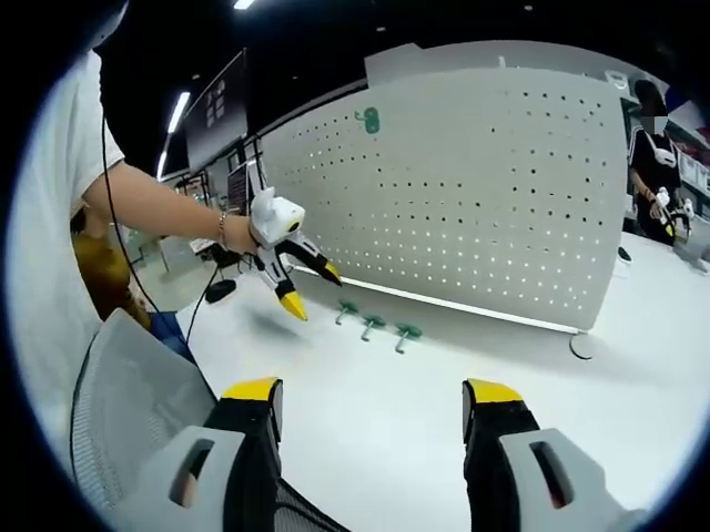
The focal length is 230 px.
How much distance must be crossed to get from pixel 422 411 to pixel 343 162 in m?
0.40

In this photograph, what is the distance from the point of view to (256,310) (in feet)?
1.51

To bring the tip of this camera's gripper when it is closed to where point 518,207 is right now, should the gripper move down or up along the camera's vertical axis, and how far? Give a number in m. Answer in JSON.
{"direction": "up", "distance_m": 0.140}

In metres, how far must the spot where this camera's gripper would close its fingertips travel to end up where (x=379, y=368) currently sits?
0.18

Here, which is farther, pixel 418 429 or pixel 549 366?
pixel 549 366

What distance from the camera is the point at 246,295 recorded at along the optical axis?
53.1 centimetres

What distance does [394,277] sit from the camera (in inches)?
17.13

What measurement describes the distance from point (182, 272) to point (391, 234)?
14.503 feet

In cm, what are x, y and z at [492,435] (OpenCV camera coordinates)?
(3.9, 5.2, 5.4)

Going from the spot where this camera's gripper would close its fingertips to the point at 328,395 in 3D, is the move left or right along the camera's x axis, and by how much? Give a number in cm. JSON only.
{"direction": "left", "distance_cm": 6.1}

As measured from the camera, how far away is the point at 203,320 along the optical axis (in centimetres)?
44.2

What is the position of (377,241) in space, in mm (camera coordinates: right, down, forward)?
(16, -57, 420)

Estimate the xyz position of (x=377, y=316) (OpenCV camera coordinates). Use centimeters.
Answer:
(1.5, 7.1, 38.1)

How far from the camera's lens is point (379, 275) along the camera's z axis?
1.489ft

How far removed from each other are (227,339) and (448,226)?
1.424ft

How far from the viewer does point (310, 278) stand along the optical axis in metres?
0.56

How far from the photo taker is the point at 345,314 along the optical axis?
415 millimetres

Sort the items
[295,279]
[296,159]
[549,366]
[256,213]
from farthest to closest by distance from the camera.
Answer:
1. [295,279]
2. [296,159]
3. [256,213]
4. [549,366]

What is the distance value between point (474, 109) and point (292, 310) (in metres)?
0.39

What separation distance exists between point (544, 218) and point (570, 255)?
6.5 cm

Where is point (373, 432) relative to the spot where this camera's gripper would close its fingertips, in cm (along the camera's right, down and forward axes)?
(-0.7, 11.4, 7.9)

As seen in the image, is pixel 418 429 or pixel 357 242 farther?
pixel 357 242

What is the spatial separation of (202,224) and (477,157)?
1.382 ft

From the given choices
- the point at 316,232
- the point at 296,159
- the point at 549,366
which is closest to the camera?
the point at 549,366

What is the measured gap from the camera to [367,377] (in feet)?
0.92

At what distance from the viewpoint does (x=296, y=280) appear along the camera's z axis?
1.847 ft
